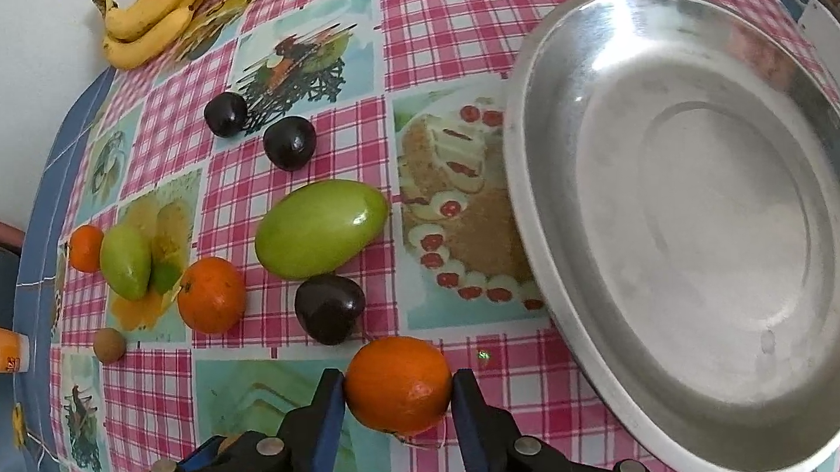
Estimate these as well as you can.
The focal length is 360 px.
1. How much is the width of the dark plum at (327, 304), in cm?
About 2.6cm across.
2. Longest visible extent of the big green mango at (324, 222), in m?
Best guess, 0.055m.
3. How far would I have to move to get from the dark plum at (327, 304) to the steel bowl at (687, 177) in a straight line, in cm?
Close to 16.8cm.
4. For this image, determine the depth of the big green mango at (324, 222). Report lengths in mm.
131mm or so.
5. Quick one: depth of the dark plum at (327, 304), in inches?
Maybe 5.3in.
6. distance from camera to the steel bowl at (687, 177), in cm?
11.5cm or so.
